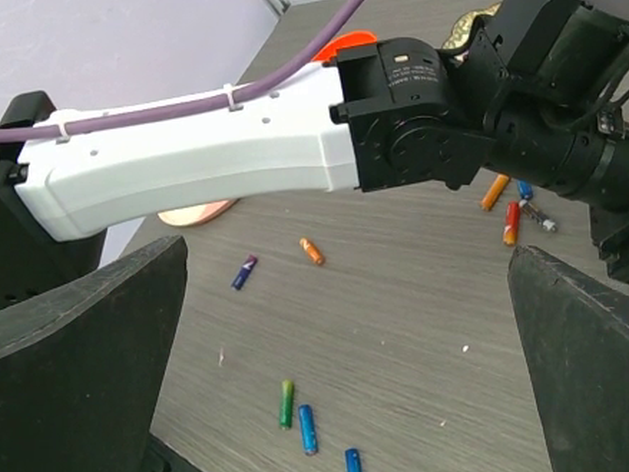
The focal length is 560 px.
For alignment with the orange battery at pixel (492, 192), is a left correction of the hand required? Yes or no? no
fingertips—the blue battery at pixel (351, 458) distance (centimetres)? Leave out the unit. 36.1
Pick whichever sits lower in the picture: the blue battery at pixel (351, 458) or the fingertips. the blue battery at pixel (351, 458)
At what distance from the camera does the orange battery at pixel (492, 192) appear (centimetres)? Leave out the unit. 53.0
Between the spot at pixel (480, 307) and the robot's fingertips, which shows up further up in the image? the robot's fingertips
